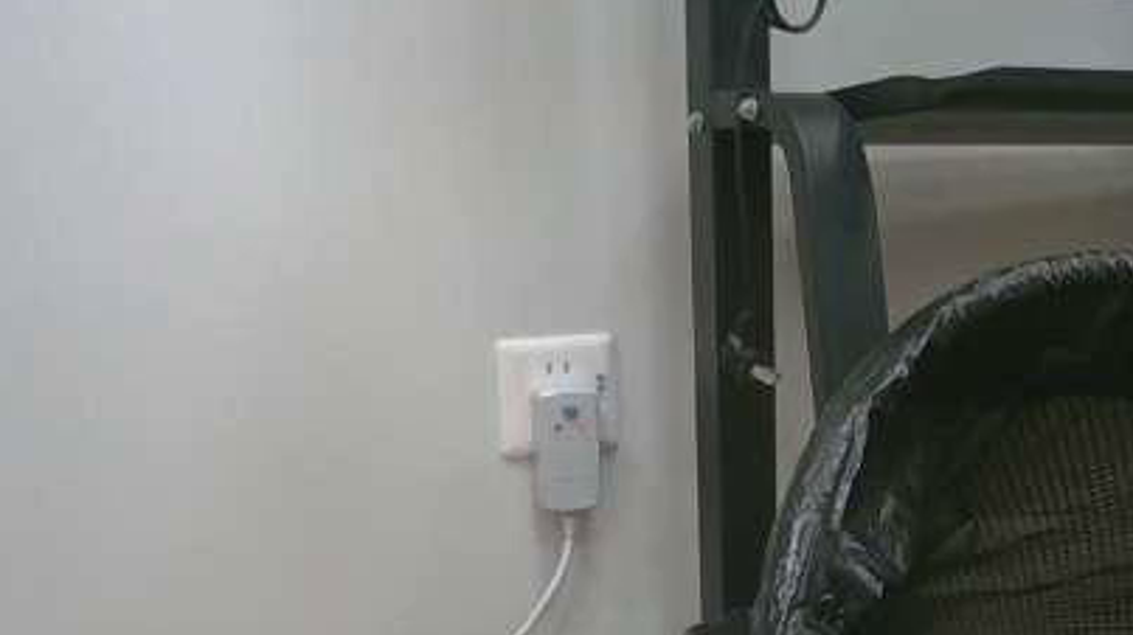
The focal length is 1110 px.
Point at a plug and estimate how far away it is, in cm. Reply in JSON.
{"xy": [569, 417], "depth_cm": 76.8}
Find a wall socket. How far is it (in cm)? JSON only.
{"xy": [535, 366], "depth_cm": 77.7}
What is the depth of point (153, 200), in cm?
68.1
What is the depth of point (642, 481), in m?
0.827
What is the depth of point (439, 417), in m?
0.765
